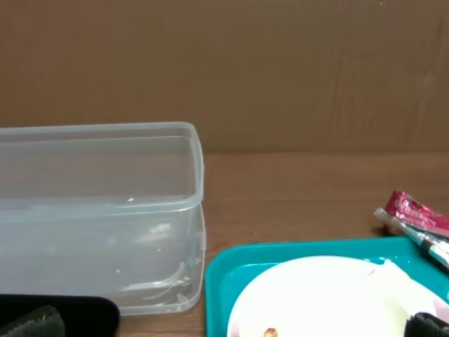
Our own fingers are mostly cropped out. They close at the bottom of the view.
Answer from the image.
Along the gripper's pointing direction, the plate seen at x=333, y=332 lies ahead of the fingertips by 132 millimeters.
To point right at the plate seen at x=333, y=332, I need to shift 76 millimeters right and 140 millimeters down.
